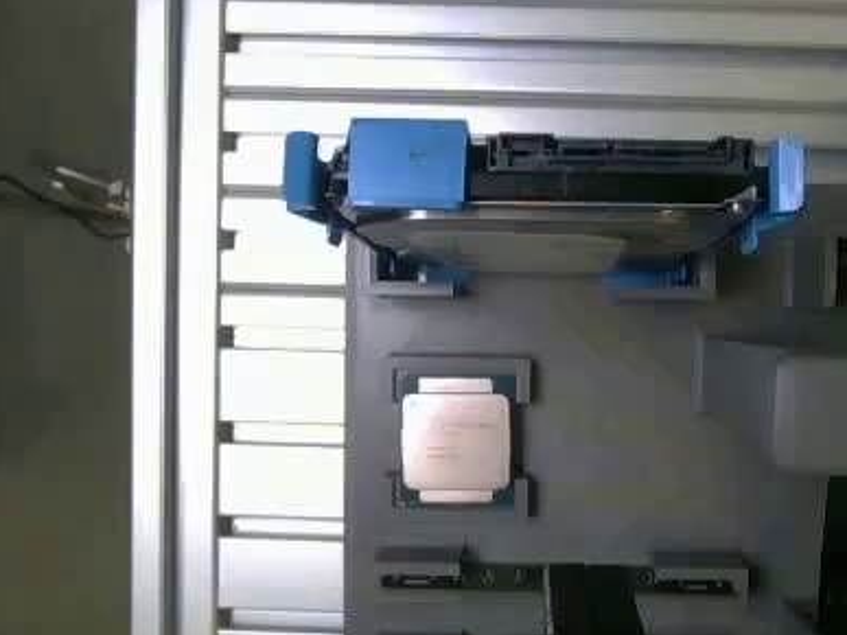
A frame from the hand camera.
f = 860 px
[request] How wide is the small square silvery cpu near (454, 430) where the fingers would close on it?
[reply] Around 42 millimetres
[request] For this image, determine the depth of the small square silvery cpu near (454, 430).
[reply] Around 334 millimetres
